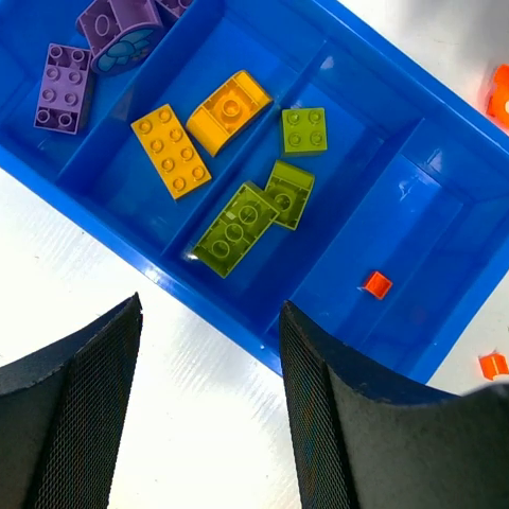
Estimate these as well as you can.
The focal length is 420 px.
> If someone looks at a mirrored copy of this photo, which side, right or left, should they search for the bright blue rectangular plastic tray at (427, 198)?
left
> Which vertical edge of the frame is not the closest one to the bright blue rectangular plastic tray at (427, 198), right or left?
left
